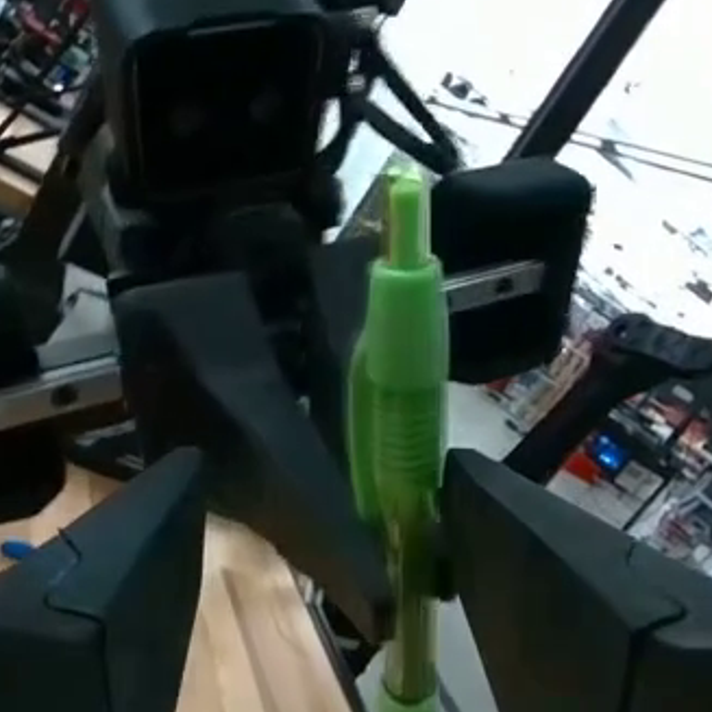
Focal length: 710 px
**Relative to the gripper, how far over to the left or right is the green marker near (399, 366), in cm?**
Approximately 0.8 cm to the right.

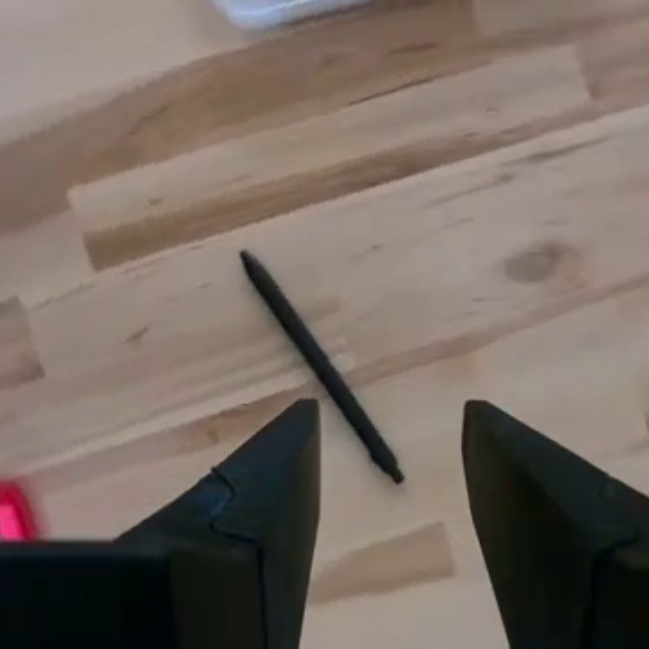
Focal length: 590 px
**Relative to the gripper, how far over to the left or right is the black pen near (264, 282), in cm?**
Approximately 5.4 cm to the left.

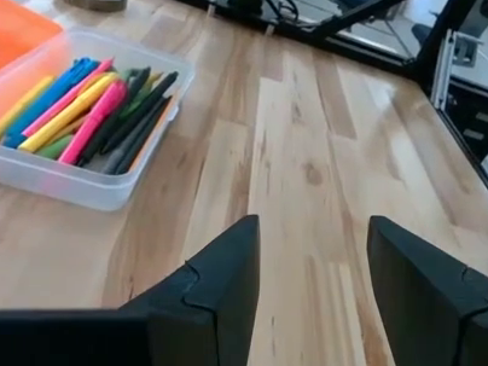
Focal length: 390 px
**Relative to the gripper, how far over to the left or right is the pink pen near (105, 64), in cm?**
Approximately 19.2 cm to the left.

